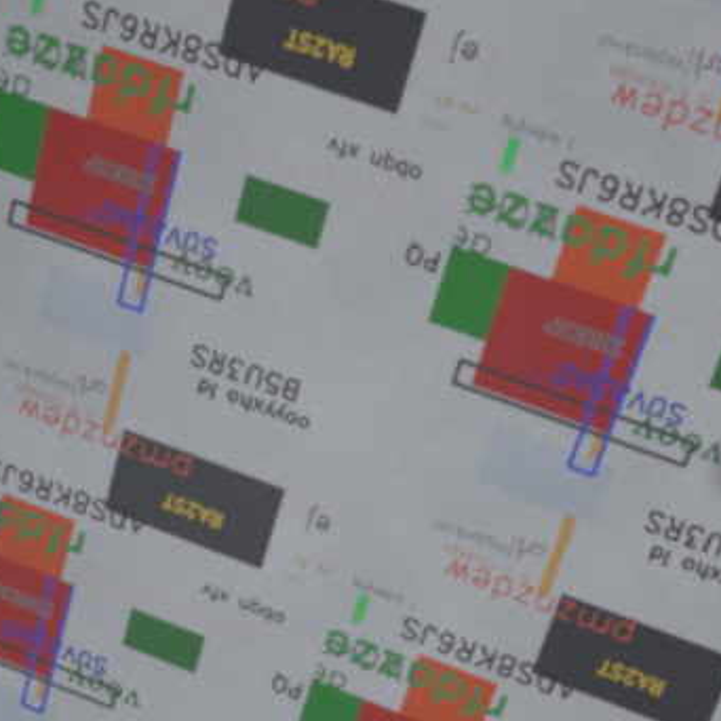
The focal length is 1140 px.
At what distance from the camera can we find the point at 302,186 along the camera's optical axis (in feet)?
0.56

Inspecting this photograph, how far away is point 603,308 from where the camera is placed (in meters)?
0.16

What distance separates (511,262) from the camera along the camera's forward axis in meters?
0.17

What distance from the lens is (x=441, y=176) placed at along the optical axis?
167mm

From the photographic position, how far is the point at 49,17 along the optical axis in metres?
0.18

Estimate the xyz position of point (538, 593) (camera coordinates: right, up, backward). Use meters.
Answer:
(0.028, -0.036, -0.174)

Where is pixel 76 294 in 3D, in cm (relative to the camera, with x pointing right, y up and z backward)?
(-4.5, 1.0, -18.4)

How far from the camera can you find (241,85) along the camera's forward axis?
17.2 centimetres

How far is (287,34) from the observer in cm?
16.9

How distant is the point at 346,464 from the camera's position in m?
0.18

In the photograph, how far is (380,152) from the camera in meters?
0.17
